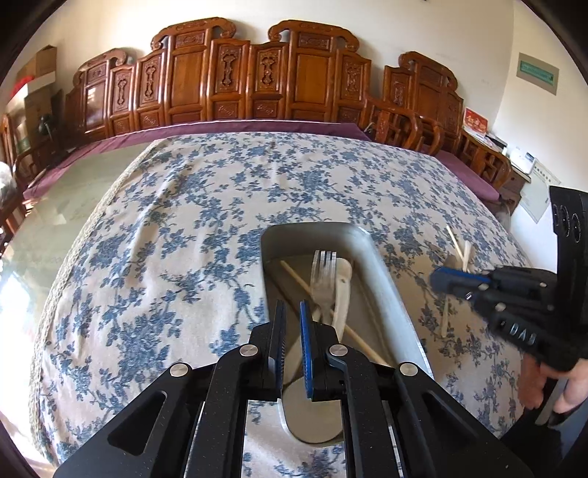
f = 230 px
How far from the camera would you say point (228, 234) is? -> Approx. 29.8 cm.
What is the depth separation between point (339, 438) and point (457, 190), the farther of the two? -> Approx. 40.4 cm.
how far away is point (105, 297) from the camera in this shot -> Approx. 20.3 cm.
